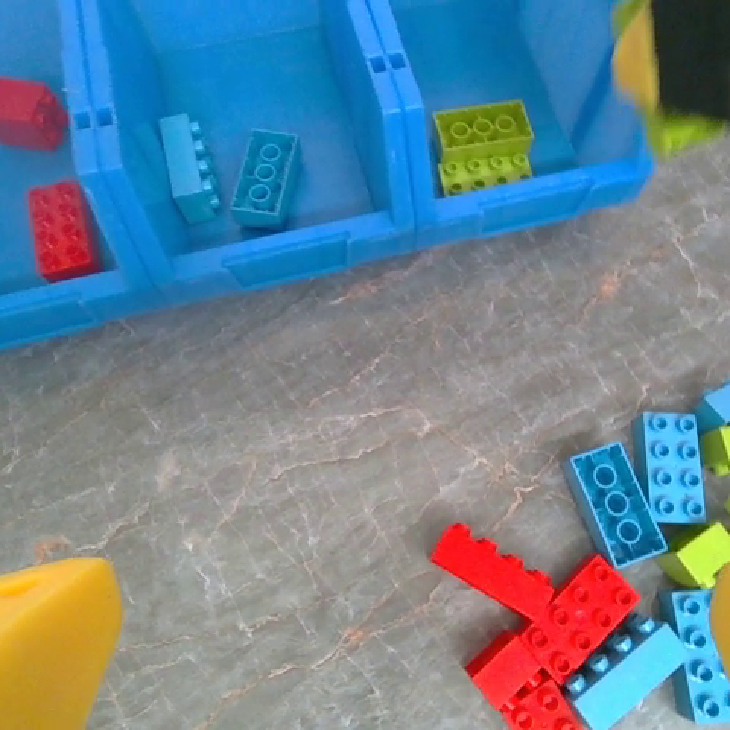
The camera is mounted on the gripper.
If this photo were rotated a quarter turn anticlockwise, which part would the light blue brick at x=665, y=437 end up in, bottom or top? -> top
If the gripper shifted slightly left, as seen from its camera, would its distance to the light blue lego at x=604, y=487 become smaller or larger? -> larger
